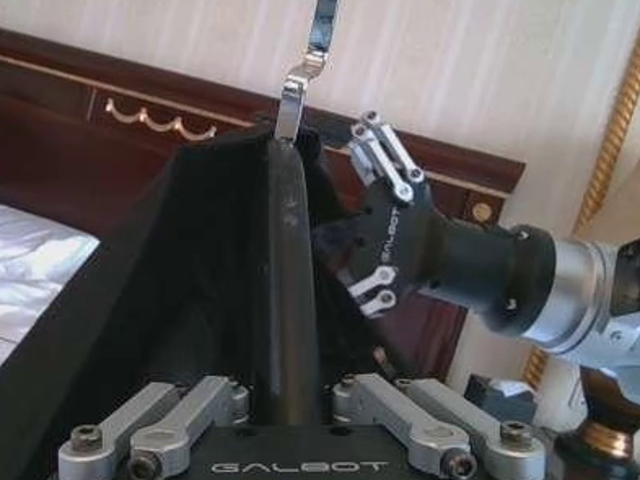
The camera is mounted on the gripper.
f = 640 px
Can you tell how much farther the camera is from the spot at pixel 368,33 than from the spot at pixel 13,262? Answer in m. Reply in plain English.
Around 0.28 m deeper.
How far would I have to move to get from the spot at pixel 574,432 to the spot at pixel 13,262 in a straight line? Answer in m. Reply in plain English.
~1.37 m
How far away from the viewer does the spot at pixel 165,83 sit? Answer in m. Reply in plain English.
It's roughly 1.79 m from the lens.
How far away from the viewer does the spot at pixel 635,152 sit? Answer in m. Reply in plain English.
Somewhere near 1.66 m.
